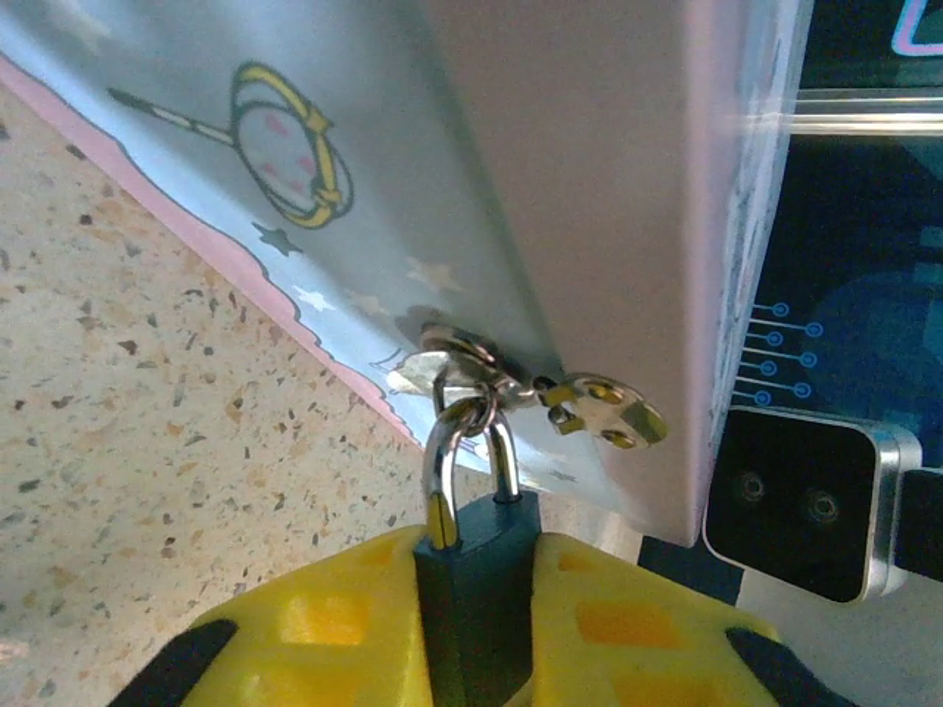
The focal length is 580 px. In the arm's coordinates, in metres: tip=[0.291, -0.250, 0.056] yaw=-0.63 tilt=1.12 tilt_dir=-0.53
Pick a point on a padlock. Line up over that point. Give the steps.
Padlock: pixel (469, 597)
Going straight down, the gripper lands at: (271, 488)
Gap right in the picture ≈ -0.012 m (measured in the arm's xy plane; from this camera angle, the point appears right of the landing spot)
Gap up in the picture ≈ 0.006 m (measured in the arm's xy plane; from this camera angle, the point appears below the landing spot)
Picture right, in the arm's axes = (cos(yaw), sin(yaw)) = (cos(-0.63), sin(-0.63)) = (0.808, -0.589)
Picture up, in the arm's axes = (-sin(yaw), cos(yaw)) = (0.589, 0.808)
Move = gap right · picture right + gap up · picture up = -0.012 · (0.808, -0.589) + 0.006 · (0.589, 0.808) = (-0.006, 0.012) m
Target = tip + move = (0.291, -0.250) + (-0.006, 0.012) = (0.285, -0.238) m
Length of the move = √((-0.006)² + 0.012²) = 0.013 m
Lined up before the move (within 0.02 m)? 0.013 < 0.02, so yes
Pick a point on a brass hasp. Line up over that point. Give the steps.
Brass hasp: pixel (604, 414)
Going straight down, the gripper lands at: (271, 488)
Gap right in the picture ≈ 0.010 m
Gap up in the picture ≈ 0.027 m
Picture right, in the arm's axes = (cos(yaw), sin(yaw)) = (cos(-0.63), sin(-0.63)) = (0.808, -0.589)
Picture up, in the arm's axes = (-sin(yaw), cos(yaw)) = (0.589, 0.808)
Move = gap right · picture right + gap up · picture up = 0.010 · (0.808, -0.589) + 0.027 · (0.589, 0.808) = (0.024, 0.016) m
Target = tip + move = (0.291, -0.250) + (0.024, 0.016) = (0.315, -0.234) m
Length of the move = √(0.024² + 0.016²) = 0.029 m
Lined up before the move (within 0.02 m)? 0.029 ≥ 0.02, so no
